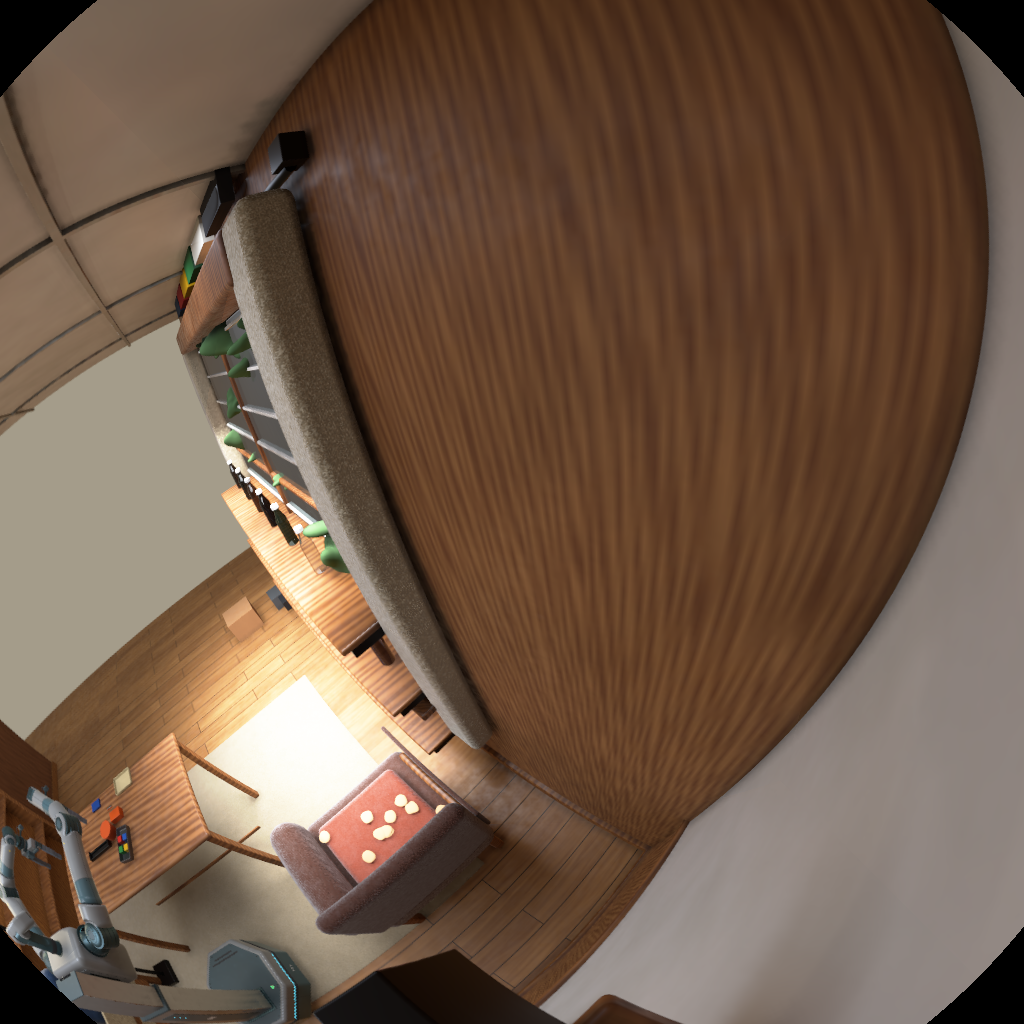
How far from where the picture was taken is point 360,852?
3.706ft

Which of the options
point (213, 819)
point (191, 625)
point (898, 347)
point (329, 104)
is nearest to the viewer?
point (898, 347)

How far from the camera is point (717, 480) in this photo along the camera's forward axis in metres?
0.342

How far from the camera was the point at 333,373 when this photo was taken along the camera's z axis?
2.159ft

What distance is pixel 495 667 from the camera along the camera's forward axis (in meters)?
1.036

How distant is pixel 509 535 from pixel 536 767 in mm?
1447

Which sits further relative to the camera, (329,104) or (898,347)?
(329,104)

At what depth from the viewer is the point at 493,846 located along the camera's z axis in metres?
1.432

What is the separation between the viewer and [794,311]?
21.5 cm

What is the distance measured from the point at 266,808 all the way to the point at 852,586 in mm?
2936

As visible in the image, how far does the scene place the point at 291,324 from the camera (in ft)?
1.844

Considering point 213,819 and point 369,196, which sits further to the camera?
point 213,819

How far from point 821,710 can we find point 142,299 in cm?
260.4

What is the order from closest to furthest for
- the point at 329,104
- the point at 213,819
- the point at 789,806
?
the point at 789,806 < the point at 329,104 < the point at 213,819

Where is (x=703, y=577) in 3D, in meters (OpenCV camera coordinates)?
(0.218, 0.075, 0.413)

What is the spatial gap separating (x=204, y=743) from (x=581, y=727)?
3035mm

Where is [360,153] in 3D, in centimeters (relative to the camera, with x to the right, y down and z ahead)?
(-20.9, -49.5, 36.0)

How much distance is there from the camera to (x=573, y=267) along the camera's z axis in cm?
31.5

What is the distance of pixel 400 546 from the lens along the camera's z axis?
90.5 centimetres

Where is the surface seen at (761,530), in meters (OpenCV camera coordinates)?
(0.242, 0.018, 0.333)

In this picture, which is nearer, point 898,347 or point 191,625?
point 898,347

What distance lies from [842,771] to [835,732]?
77 mm

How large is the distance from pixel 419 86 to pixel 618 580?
67.8cm
